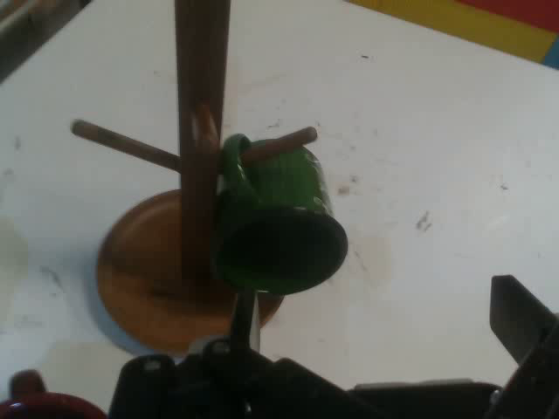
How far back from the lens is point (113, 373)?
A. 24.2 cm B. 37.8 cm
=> B
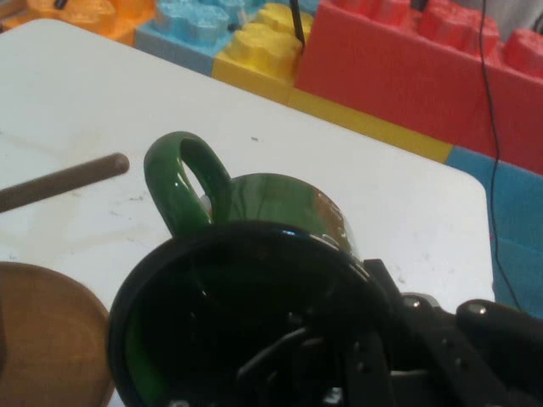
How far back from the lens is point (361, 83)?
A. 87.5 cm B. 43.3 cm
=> A
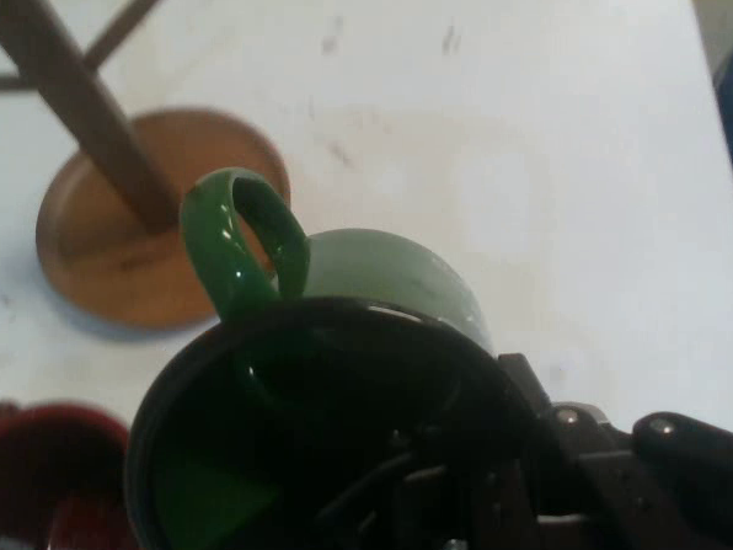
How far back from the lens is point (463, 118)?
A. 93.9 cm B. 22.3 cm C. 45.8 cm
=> C
